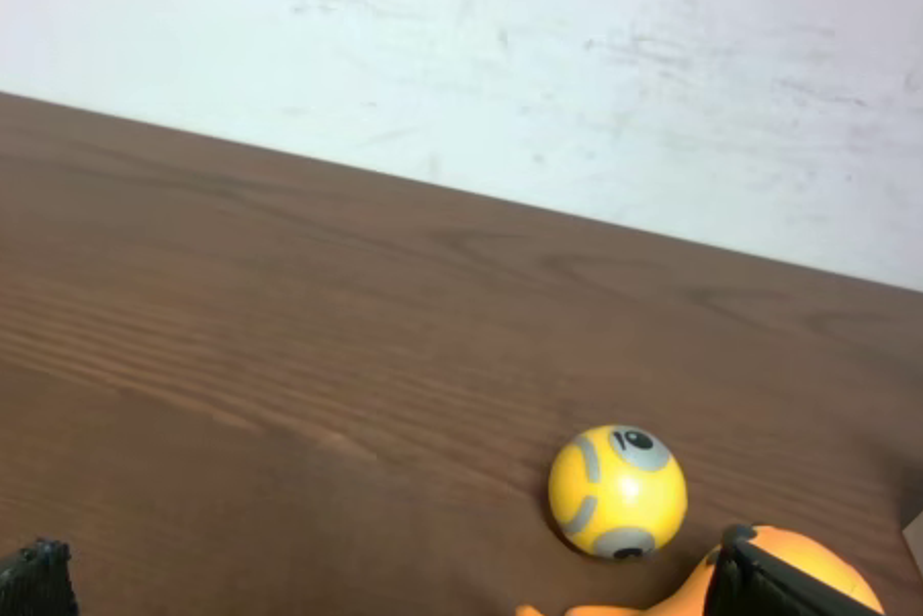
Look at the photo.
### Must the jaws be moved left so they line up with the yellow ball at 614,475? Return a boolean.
false

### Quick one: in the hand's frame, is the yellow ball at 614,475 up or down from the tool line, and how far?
Move the gripper 9.7 cm down.

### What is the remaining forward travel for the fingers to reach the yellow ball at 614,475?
That'd be 15.1 cm.

